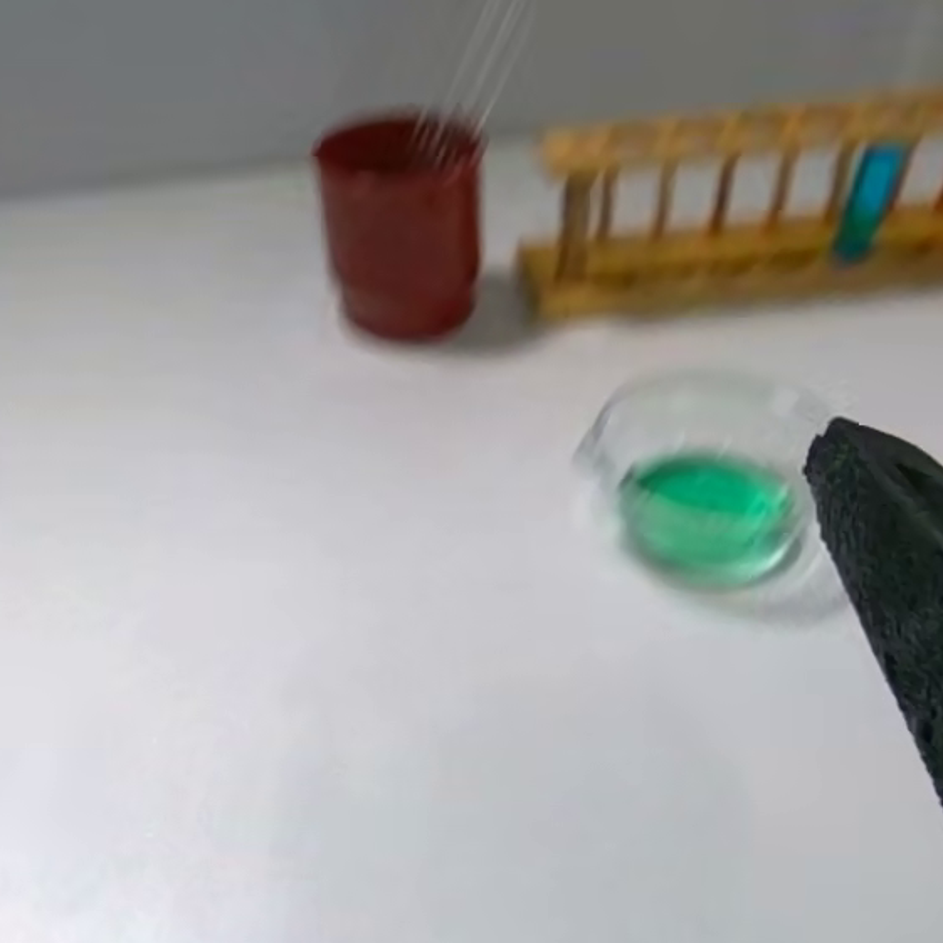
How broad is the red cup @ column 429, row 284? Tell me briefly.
The red cup @ column 429, row 284 has a width of 7.1 centimetres.
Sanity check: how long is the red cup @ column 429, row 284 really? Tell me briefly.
The physical length of the red cup @ column 429, row 284 comes to roughly 11.2 centimetres.
